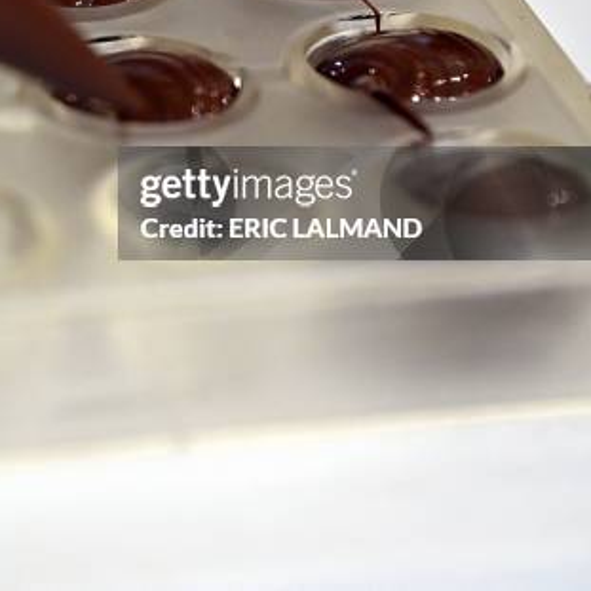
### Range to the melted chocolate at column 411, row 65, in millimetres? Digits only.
493

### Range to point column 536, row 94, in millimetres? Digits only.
490

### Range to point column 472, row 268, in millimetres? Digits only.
458

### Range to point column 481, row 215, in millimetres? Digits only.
468

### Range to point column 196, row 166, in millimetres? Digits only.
472

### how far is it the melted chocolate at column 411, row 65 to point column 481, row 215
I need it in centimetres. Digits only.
3.4

